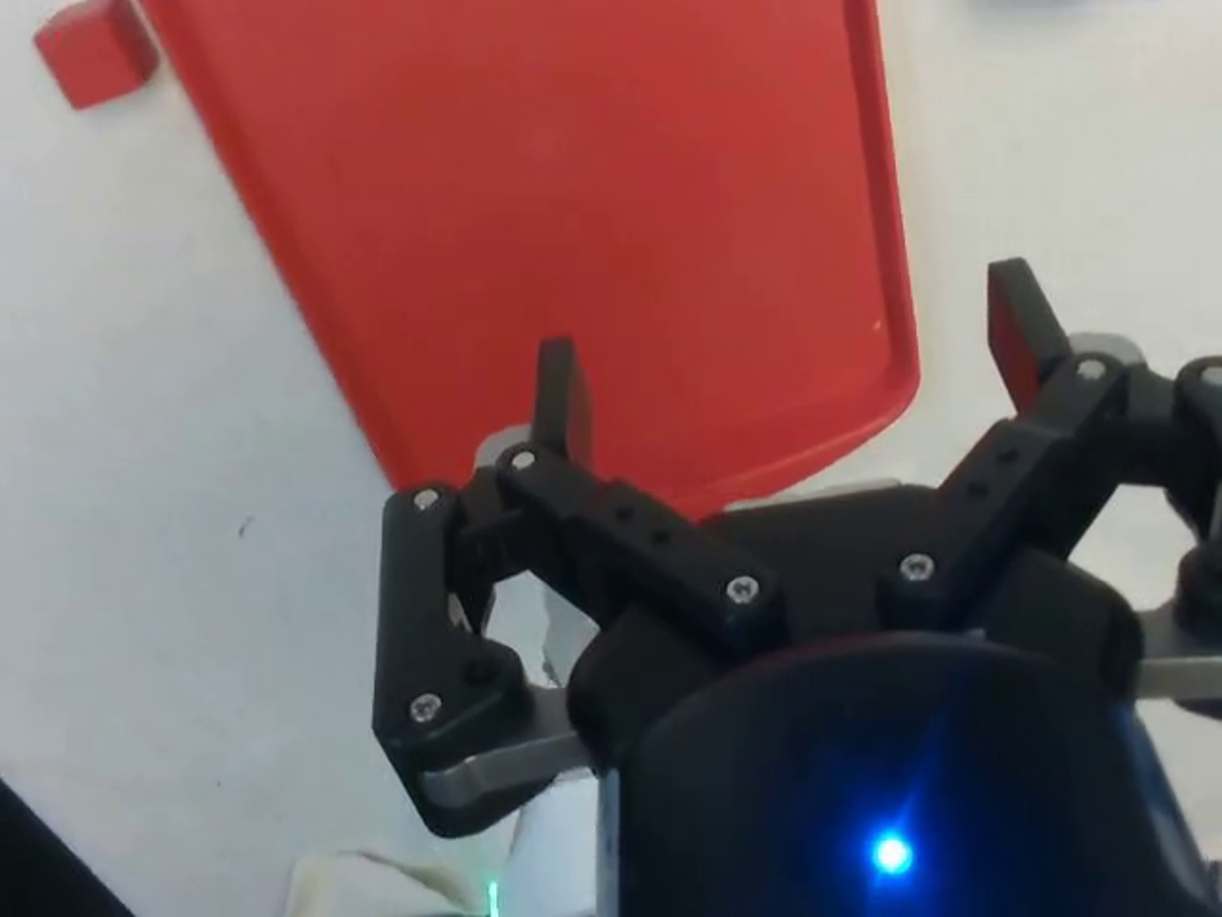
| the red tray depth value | 49.1 cm |
